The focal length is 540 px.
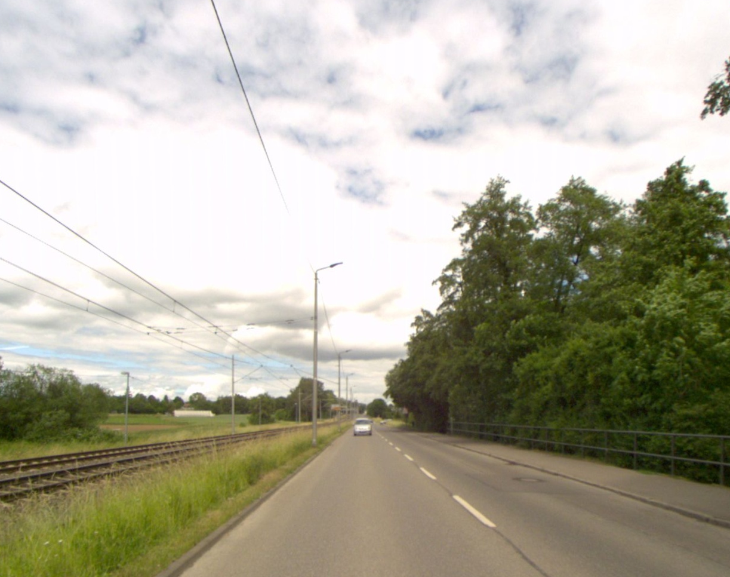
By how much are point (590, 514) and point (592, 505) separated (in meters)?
1.20

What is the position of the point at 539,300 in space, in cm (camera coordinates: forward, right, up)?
(3764, 1179, -97)

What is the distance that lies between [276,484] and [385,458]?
9.92m

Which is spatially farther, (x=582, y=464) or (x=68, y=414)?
(x=68, y=414)

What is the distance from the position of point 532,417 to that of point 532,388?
137cm

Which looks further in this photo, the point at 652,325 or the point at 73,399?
the point at 73,399

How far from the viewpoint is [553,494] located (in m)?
11.4

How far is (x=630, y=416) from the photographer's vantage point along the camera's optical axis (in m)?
16.7

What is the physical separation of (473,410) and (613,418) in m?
23.5

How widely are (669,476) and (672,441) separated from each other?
1.16 m

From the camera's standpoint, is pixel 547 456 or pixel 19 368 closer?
pixel 547 456

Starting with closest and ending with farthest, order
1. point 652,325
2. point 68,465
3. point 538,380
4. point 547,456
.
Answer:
point 652,325
point 68,465
point 547,456
point 538,380

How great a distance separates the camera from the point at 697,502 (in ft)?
32.8

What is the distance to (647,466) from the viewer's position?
15.4 metres

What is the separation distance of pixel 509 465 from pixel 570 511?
32.8ft

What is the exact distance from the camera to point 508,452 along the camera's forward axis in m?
23.8

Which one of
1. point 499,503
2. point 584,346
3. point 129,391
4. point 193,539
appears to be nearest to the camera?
point 193,539

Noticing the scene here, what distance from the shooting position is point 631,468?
16.2m

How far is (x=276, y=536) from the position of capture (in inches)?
285

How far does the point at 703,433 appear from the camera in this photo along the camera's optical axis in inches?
541

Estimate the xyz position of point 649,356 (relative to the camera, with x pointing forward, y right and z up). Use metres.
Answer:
(15.99, 8.36, -2.02)

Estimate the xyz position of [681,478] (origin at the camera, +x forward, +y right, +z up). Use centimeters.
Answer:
(1411, 867, -510)

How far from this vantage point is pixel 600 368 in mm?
18286
